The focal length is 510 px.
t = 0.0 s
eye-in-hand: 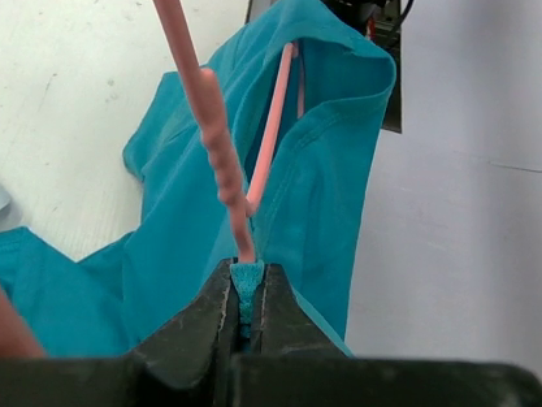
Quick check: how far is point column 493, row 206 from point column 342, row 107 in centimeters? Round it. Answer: 30
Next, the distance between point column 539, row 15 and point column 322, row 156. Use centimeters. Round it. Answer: 53
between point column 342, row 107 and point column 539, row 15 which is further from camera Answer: point column 539, row 15
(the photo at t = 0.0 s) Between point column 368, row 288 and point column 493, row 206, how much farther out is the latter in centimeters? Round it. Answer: 7
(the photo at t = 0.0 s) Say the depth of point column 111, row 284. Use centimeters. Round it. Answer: 37
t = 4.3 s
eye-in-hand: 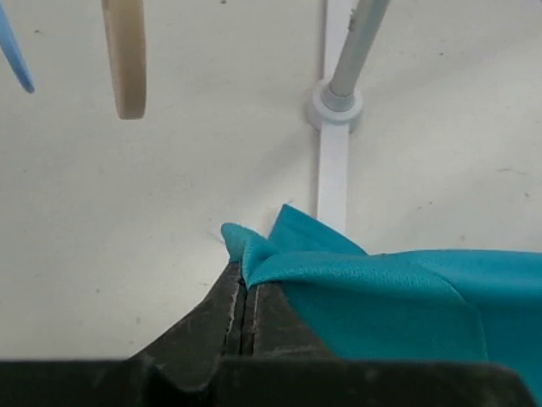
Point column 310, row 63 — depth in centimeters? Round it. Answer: 58
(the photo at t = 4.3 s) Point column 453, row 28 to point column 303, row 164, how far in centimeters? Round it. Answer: 29
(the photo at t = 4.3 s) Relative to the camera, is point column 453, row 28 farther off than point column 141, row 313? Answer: Yes.
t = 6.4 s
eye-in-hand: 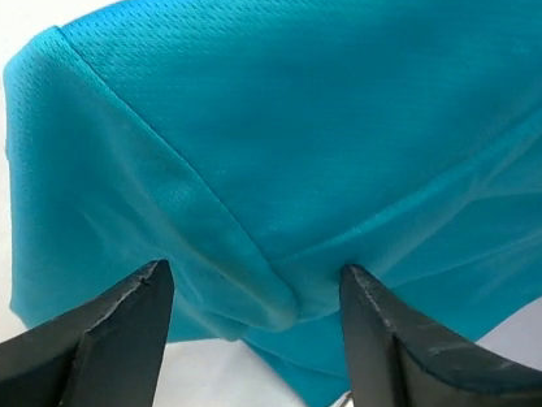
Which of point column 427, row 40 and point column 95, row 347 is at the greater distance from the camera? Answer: point column 427, row 40
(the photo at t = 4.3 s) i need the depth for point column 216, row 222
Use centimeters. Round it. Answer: 49
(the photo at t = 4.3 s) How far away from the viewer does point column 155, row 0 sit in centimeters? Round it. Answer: 59
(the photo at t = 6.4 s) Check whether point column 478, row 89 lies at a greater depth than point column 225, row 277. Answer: No.
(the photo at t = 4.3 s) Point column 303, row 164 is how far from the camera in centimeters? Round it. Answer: 53
